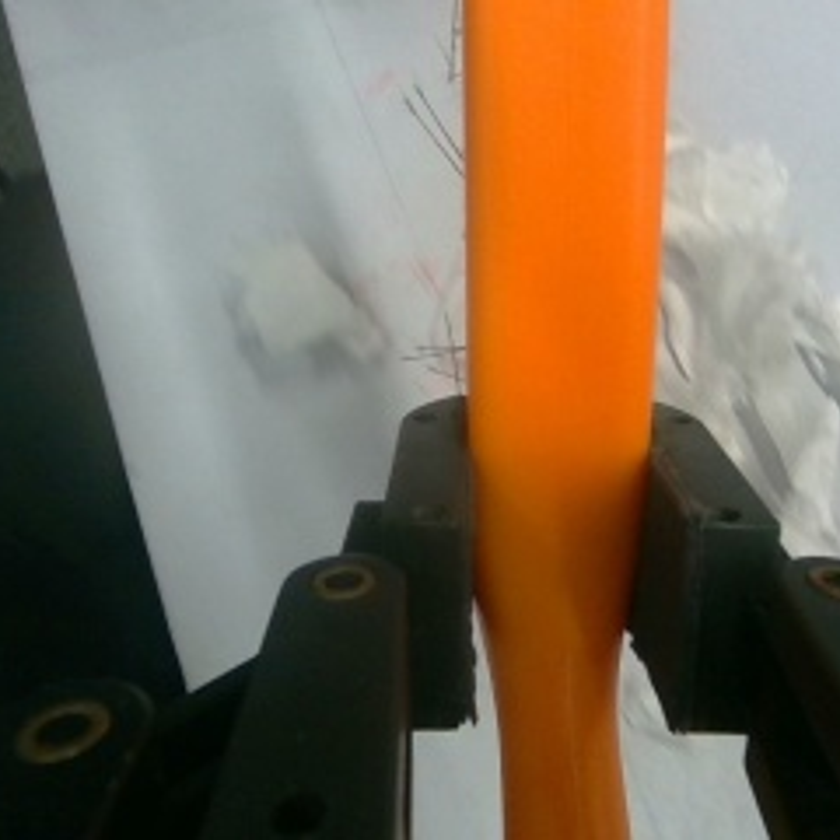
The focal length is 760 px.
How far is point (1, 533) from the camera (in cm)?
28.9
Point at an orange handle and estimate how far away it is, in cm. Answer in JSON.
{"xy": [565, 61], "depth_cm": 7.9}
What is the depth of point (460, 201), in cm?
26.2
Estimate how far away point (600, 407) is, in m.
0.087
